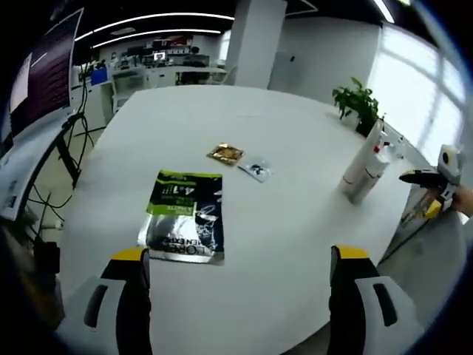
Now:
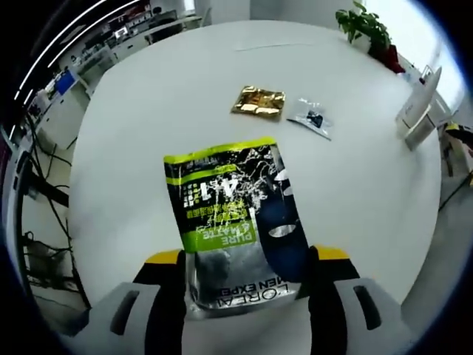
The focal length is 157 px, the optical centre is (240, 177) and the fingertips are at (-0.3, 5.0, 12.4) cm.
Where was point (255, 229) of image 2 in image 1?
[194, 211]
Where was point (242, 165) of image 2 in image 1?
[198, 183]
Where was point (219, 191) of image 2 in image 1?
[183, 191]
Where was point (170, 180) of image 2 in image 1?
[159, 180]
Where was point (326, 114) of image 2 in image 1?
[268, 168]
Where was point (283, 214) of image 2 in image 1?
[212, 209]
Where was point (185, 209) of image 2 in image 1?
[162, 194]
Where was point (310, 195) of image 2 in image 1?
[232, 206]
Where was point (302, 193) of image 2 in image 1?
[227, 204]
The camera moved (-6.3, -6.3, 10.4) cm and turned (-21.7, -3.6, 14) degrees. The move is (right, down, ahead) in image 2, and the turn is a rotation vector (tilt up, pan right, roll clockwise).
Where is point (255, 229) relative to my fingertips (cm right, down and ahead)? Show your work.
In image 1: (194, 211)
Lens distortion: small
With the camera's turn undone = (194, 211) rotated by (21.7, 3.6, -14) degrees = (207, 160)
Parallax in y = 160 - 229 = -69 px
Pixels from centre = 160 - 177 = -17 px
Depth = (focal length · move down - pixels from centre · move ahead) / parallax = (157 · (-6.3) - (-17) · 10.4) / (-69) = (-989.1 - (-176.8)) / (-69) = -812.3 / (-69) = 11.8 cm
Right of the camera = (x - centre x) · depth / focal length = (255 - 240) · 11.8 / 157 = 1.1 cm
Down from the camera = (y - centre y) · depth / focal length = (229 - 177) · 11.8 / 157 = 3.9 cm
Offset = (right, down, depth) - fingertips = (1.1, 3.9, 11.8) - (-0.3, 5.0, 12.4) = (1.4, -1.1, -0.6) cm
If I closed now, would that point be between the fingertips? yes
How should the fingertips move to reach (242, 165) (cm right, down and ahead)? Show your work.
In image 1: (198, 183)
Lens distortion: small
With the camera's turn undone = (198, 183) rotated by (21.7, 3.6, -14) degrees = (202, 132)
Parallax in x = 202 - 242 = -40 px
Pixels from centre = 202 - 240 = -38 px
Depth = (focal length · move right - pixels from centre · move ahead) / parallax = (157 · (-6.3) - (-38) · 10.4) / (-40) = (-989.1 - (-395.2)) / (-40) = -593.9 / (-40) = 14.8 cm
Right of the camera = (x - centre x) · depth / focal length = (242 - 240) · 14.8 / 157 = 0.2 cm
Down from the camera = (y - centre y) · depth / focal length = (165 - 177) · 14.8 / 157 = -1.1 cm
Offset = (right, down, depth) - fingertips = (0.2, -1.1, 14.8) - (-0.3, 5.0, 12.4) = (0.5, -6.1, 2.4) cm
If I closed now, would that point be between the fingertips? no
